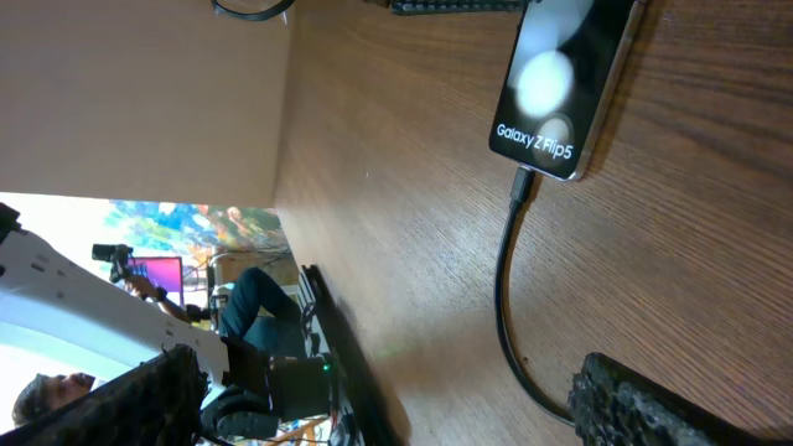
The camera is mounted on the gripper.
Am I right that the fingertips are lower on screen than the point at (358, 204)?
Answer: Yes.
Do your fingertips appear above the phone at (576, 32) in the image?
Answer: No.
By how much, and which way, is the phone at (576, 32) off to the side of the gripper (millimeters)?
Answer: Right 92 millimeters.
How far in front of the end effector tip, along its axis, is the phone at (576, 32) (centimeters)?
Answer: 15.2 centimeters.
